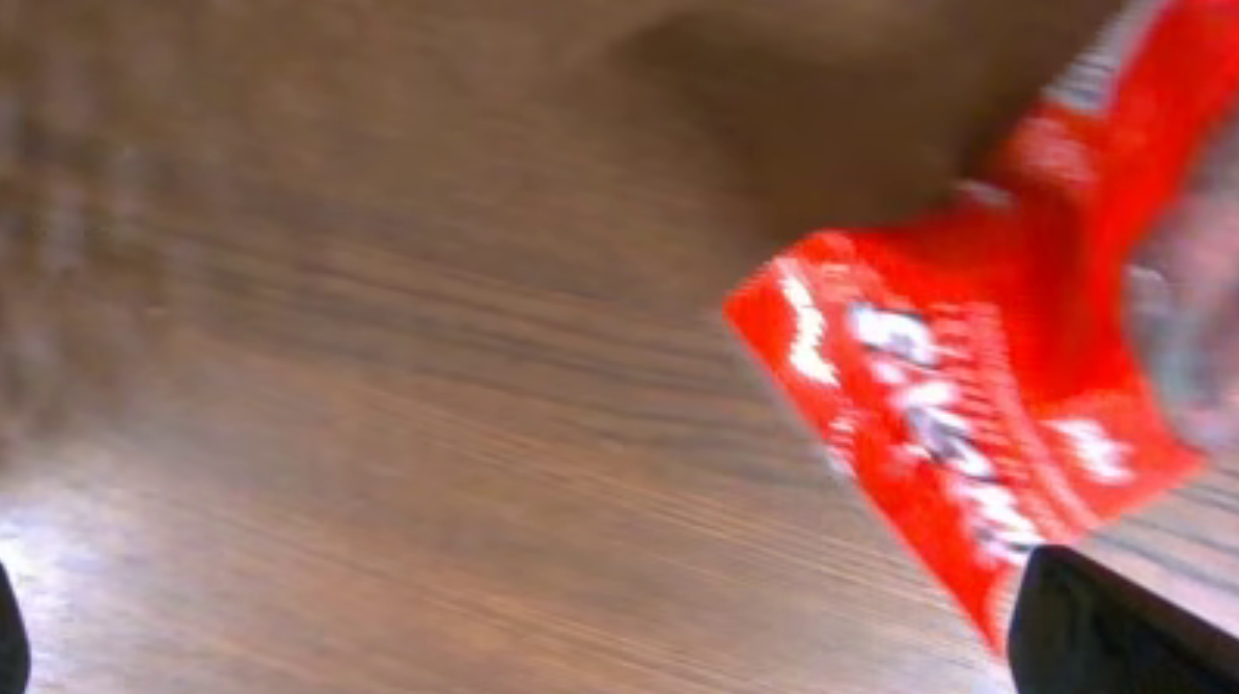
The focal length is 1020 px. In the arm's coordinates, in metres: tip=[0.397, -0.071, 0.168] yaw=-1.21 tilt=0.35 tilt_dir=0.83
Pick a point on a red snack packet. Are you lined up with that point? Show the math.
Red snack packet: at (1038, 343)
Where the gripper would land: (629, 288)
Offset right in the image ≈ 0.083 m
Offset up in the image ≈ 0.002 m
Image right, in the arm's axes = (cos(yaw), sin(yaw)) = (cos(-1.21), sin(-1.21)) = (0.353, -0.936)
Image up, in the arm's axes = (-sin(yaw), cos(yaw)) = (0.936, 0.353)
Move = offset right × image right + offset up × image up = 0.083 × (0.353, -0.936) + 0.002 × (0.936, 0.353) = (0.031, -0.077) m
New position = tip + move = (0.397, -0.071) + (0.031, -0.077) = (0.428, -0.148) m
Distance to move = √(0.031² + (-0.077)²) = 0.083 m
Lined up (within 0.02 m)? 0.083 ≥ 0.02, so no
